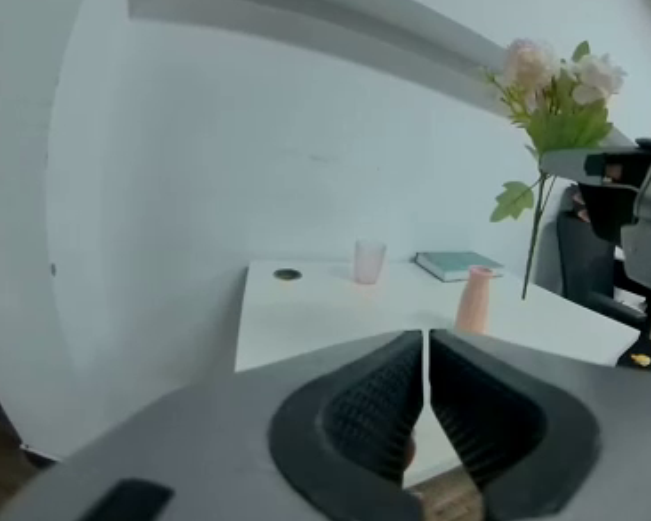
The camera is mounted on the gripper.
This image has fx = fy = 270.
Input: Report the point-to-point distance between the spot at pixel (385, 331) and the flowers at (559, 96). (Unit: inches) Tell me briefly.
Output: Straight line: 16.7 in.
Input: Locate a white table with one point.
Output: (313, 317)
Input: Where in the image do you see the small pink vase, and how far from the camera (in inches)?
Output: (472, 299), 16.4 in
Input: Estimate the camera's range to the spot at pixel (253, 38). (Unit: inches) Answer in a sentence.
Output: I'd estimate 21.2 in.
